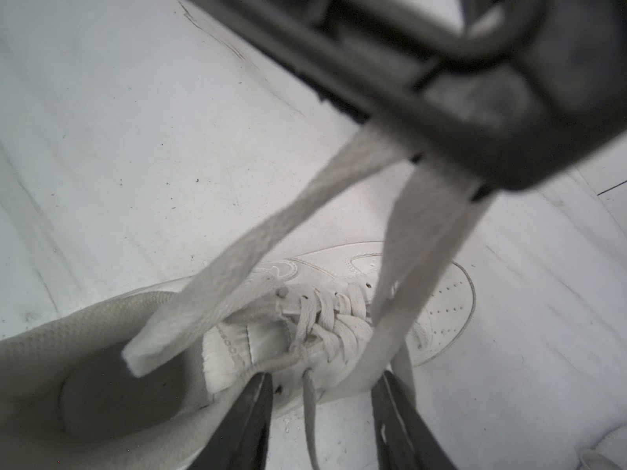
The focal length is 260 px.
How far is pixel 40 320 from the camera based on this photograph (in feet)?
0.621

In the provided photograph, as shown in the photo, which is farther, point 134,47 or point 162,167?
point 134,47

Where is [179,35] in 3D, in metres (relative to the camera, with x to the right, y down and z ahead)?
(-0.157, -0.219, 0.314)

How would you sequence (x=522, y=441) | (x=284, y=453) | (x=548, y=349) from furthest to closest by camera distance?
1. (x=548, y=349)
2. (x=522, y=441)
3. (x=284, y=453)

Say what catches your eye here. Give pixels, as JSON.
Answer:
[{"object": "lace", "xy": [418, 243]}]

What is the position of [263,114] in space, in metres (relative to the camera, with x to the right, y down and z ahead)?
(-0.054, -0.124, 0.290)

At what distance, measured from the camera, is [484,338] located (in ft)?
0.767

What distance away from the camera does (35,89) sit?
25.7 centimetres

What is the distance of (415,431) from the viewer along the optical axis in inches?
2.57

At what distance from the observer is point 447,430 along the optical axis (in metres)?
0.201

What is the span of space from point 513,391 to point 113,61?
0.490 metres

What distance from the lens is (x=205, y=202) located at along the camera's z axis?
0.241m

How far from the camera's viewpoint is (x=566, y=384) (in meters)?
0.230

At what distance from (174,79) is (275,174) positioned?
152 mm

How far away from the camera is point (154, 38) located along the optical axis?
1.003ft

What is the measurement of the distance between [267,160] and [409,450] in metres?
0.249

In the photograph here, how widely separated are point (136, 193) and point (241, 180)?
89 millimetres

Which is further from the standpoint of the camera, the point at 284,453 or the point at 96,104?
the point at 96,104
